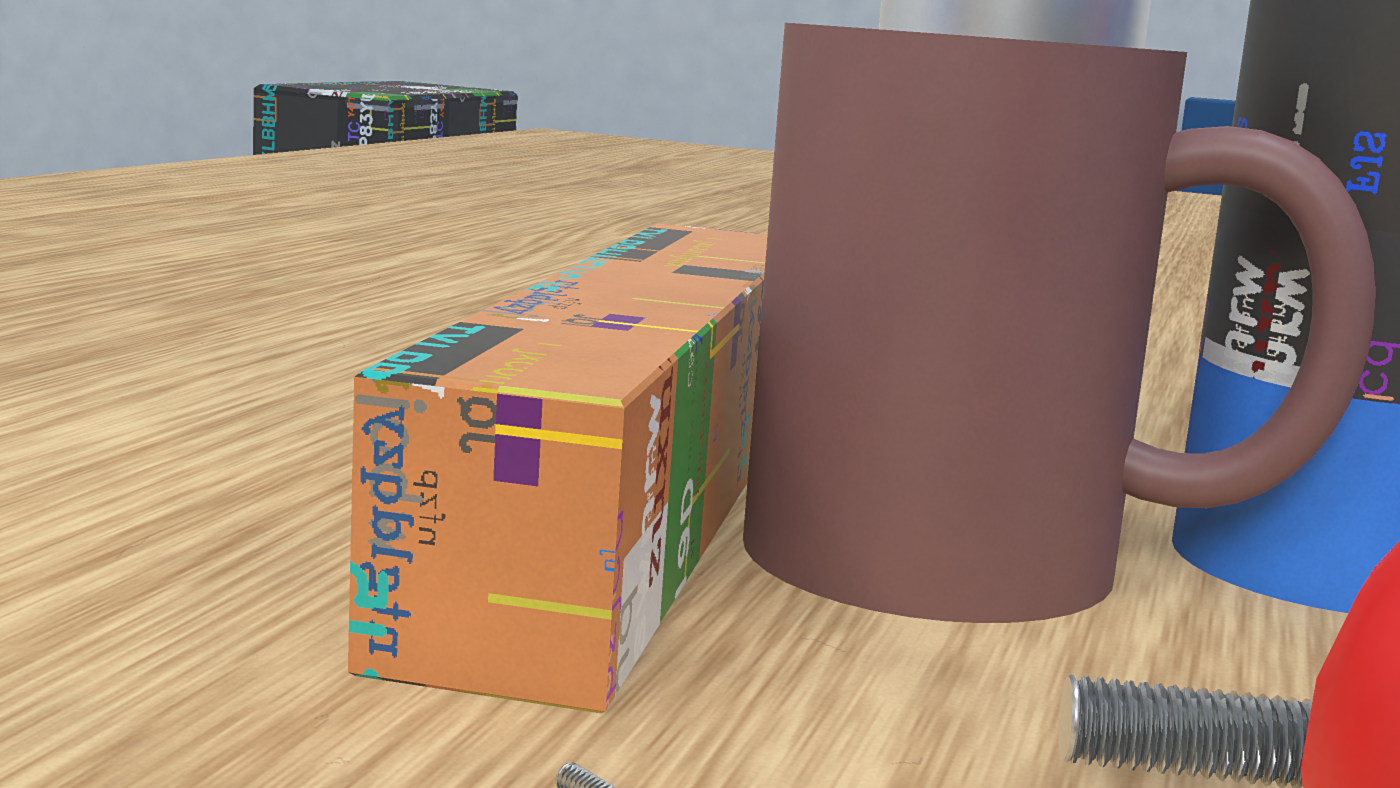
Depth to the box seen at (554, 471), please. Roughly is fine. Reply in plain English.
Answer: Close to 221mm.
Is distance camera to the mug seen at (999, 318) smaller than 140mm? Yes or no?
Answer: No
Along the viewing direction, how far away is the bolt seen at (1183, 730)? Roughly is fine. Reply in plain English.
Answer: Close to 205mm.
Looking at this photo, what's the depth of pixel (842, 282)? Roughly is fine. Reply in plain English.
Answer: Roughly 270mm.
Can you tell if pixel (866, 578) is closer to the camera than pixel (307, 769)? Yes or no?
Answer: No
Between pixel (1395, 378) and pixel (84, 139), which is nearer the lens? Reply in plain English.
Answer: Pixel (1395, 378), I think.
